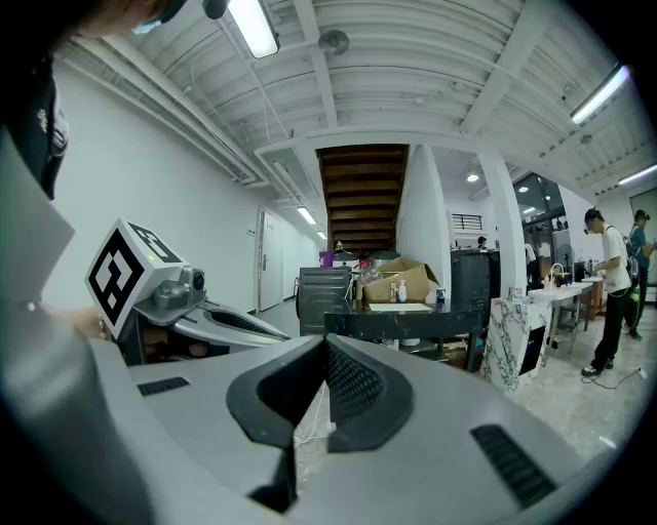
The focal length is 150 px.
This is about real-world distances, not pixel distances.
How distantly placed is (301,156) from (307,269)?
153.3cm

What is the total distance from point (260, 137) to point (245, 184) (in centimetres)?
85.1

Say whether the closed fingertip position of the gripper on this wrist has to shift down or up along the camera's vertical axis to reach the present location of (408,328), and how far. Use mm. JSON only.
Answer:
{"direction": "down", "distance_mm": 341}

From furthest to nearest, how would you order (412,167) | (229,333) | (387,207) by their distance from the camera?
(387,207), (412,167), (229,333)

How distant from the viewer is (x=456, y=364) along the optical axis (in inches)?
37.12

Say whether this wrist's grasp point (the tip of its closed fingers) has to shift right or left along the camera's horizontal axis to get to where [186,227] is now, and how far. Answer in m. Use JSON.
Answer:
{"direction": "left", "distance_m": 1.627}

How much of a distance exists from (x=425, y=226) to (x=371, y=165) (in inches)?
46.42

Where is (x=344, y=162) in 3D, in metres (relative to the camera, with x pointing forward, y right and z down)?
(2.069, 0.221, -1.440)

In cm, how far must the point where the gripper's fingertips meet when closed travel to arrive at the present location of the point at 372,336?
85.2

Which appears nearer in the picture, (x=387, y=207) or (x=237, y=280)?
(x=237, y=280)

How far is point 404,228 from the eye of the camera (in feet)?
8.658

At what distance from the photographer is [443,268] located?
1.407 metres

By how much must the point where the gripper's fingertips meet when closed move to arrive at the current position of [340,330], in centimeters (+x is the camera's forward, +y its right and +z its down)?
(75.0, 7.0, 36.1)

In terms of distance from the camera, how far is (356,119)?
59.94 inches

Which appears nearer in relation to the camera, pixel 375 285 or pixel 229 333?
pixel 229 333

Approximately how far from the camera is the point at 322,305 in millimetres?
1493

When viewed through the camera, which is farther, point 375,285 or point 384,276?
point 384,276

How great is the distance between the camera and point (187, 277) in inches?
4.72

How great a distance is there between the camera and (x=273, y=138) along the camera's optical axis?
5.661ft

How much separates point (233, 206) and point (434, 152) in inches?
149.57

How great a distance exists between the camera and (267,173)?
7.284ft

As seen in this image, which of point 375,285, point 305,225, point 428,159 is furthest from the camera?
point 305,225

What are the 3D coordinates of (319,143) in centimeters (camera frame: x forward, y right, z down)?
(163.0, -11.7, -142.7)

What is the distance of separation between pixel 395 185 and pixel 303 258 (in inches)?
127.37

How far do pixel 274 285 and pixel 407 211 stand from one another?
9.882 feet

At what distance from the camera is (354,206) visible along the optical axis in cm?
263.2

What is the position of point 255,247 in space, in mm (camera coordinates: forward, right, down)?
(2694, -1367, -225)
